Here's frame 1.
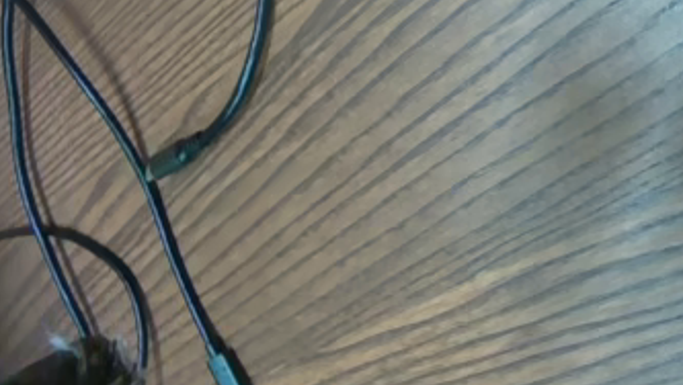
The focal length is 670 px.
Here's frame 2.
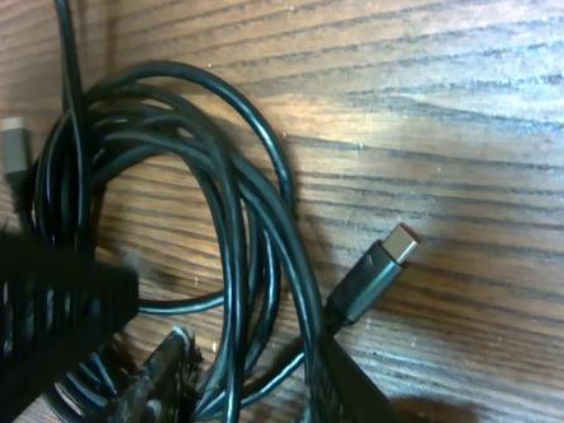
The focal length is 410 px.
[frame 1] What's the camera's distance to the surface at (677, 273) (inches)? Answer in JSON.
{"value_in": 8.0}

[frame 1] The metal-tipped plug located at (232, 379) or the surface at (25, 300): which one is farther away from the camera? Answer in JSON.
{"value": "surface at (25, 300)"}

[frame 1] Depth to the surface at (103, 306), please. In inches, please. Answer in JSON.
{"value_in": 14.4}

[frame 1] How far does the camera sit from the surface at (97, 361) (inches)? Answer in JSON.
{"value_in": 3.8}

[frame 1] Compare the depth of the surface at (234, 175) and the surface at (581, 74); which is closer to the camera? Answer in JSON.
{"value": "surface at (581, 74)"}

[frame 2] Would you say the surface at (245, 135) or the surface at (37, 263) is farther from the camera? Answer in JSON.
{"value": "surface at (245, 135)"}

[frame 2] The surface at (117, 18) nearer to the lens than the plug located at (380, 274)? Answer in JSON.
{"value": false}

